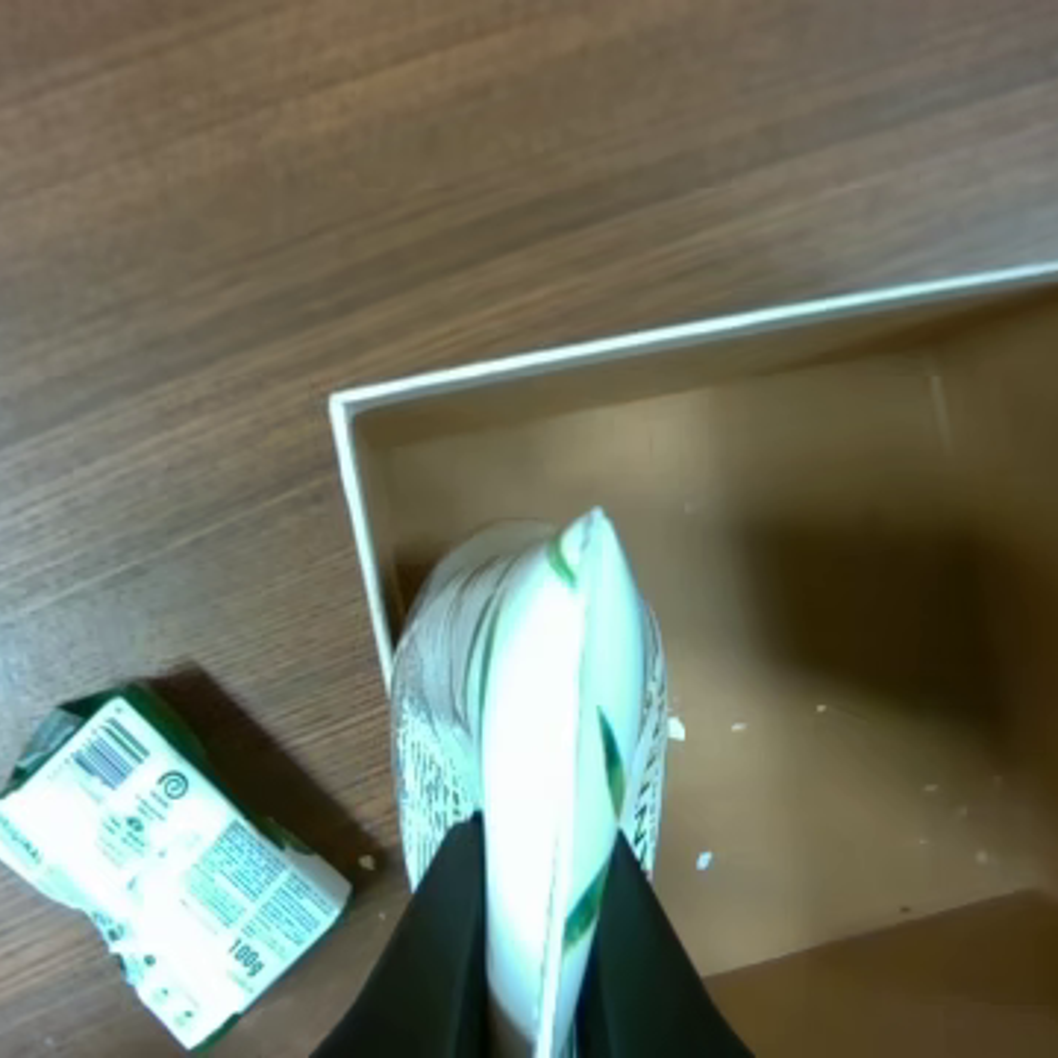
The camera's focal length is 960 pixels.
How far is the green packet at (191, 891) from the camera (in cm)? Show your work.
Real size ~ 9.2 cm
Opposite edges: (34, 736), (277, 975)
Size in pixels = sqrt((277 - 34)**2 + (975 - 736)**2) = 341 px
Distance = focal length * real size / size in pixels = 960 * 9.2 / 341 = 25.9 cm
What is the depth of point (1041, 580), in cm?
27.4
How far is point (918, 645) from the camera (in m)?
0.304
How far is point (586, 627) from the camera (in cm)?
8.4
